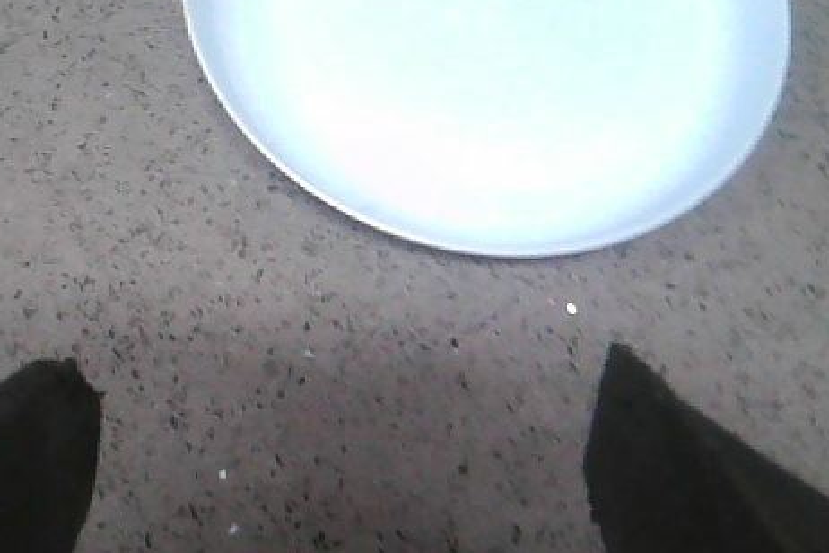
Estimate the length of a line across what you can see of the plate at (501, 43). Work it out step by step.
Physical size: about 17.8 cm
Opposite edges: (194, 46), (788, 46)
Size in the image = 788 - 194 = 594 px
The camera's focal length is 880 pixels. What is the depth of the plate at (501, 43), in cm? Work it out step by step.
Distance = focal length * physical size / size in the image = 880 * 17.8 / 594 = 26.4 cm
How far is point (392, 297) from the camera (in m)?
0.250
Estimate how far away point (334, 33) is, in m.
0.284
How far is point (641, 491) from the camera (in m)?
0.100
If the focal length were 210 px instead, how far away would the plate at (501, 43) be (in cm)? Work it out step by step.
Distance = focal length * physical size / size in the image = 210 * 17.8 / 594 = 6.3 cm
